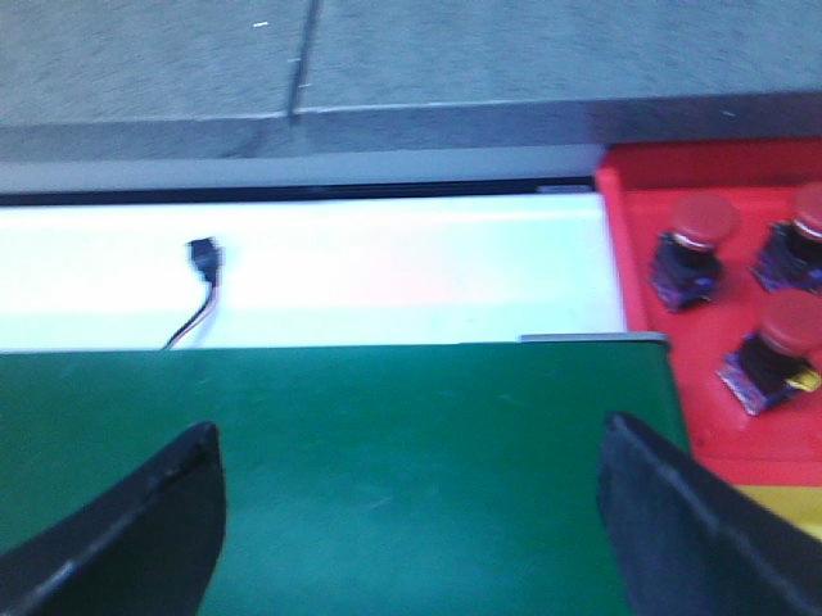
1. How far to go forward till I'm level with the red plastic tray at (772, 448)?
211 millimeters
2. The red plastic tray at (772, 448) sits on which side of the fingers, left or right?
Right
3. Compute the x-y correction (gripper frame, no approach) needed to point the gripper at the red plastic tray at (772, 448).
Right by 202 millimeters, down by 138 millimeters
